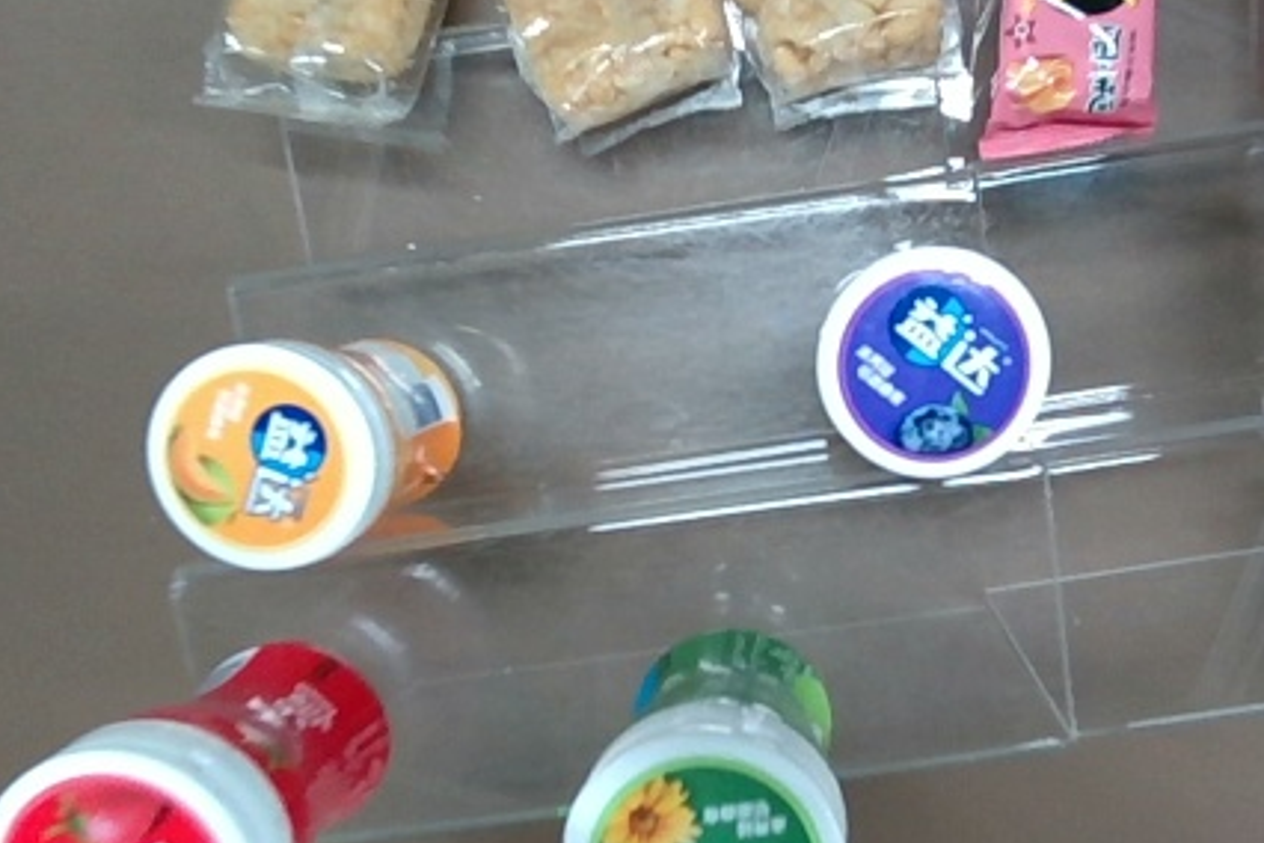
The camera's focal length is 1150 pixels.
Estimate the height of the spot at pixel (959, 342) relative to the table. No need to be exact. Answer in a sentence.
It's 0.17 m up.
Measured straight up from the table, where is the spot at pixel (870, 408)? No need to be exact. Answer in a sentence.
Its height is 0.17 m.
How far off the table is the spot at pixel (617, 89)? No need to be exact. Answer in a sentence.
Its height is 0.05 m.
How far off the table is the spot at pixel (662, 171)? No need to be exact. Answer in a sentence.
It's 0.00 m up.
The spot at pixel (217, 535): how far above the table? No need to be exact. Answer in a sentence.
It's 0.17 m up.
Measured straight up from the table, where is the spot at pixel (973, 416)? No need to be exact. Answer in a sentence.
It's 0.17 m up.
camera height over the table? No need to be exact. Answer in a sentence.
It's 0.44 m up.
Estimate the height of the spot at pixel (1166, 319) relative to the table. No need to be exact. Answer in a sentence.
It's 0.00 m up.
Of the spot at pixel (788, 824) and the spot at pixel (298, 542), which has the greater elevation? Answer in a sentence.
The spot at pixel (788, 824) is higher.
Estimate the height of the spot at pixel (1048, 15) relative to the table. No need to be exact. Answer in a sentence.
Its height is 0.07 m.
